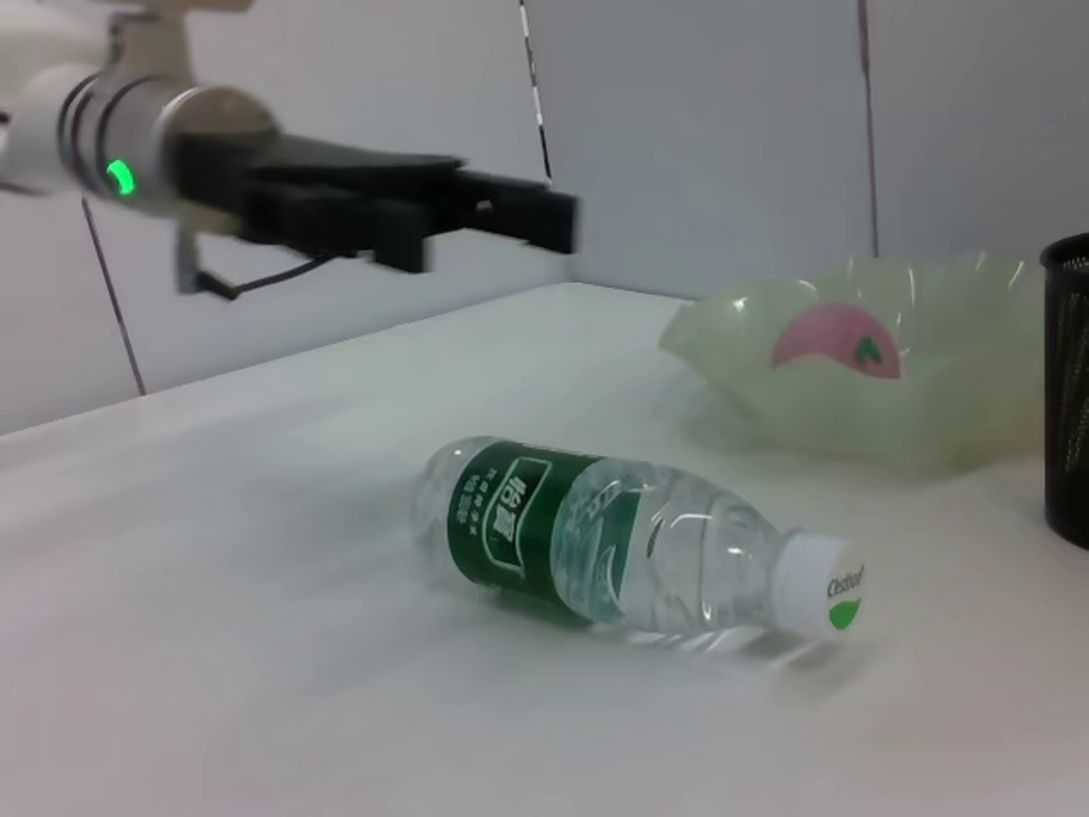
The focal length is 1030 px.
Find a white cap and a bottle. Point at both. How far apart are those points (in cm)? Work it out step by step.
White cap: pixel (819, 582), depth ~ 31.2 cm
Bottle: pixel (640, 545), depth ~ 34.2 cm
Difference across the image ~ 5.2 cm
Depth difference = 34.2 - 31.2 = 3.0 cm
Straight-line distance = sqrt(difference across the image**2 + depth difference**2) = sqrt(5.2**2 + 3.0**2) = 6.0 cm
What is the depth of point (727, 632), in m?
0.365
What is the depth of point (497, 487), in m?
0.382
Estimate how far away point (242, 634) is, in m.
0.423
